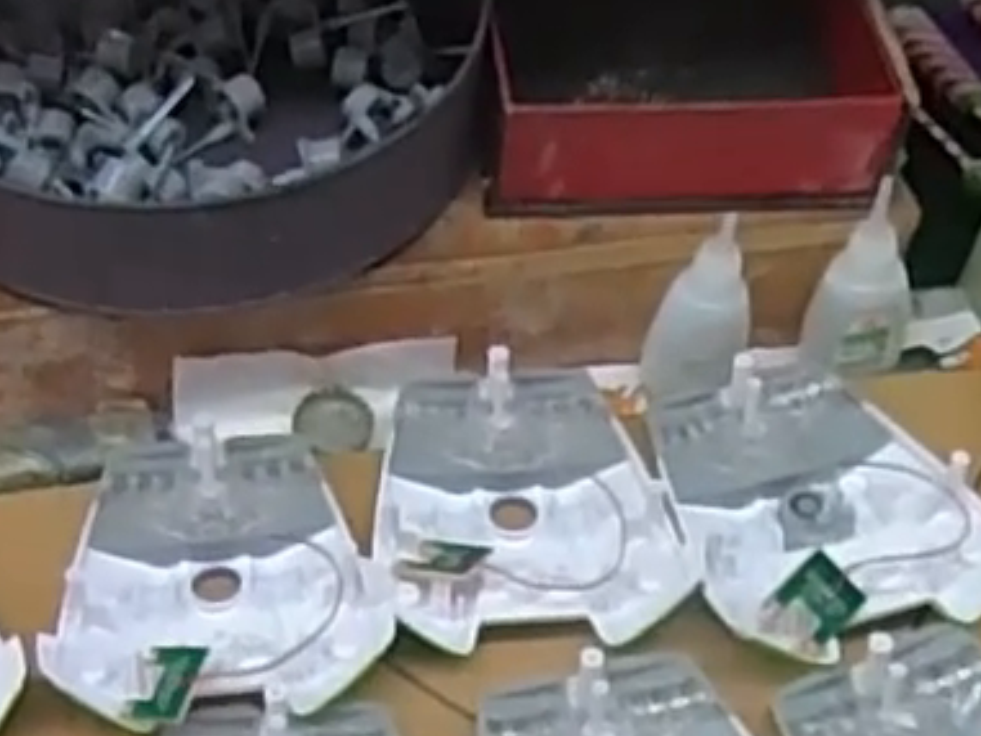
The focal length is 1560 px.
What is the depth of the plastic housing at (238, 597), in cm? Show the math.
Opposite edges: (36, 639), (394, 639)
Physical size ≈ 11.1 cm
Apparent size = 394 - 36 = 358 px
Depth = focal length · physical size / apparent size = 1560 · 11.1 / 358 = 48.4 cm
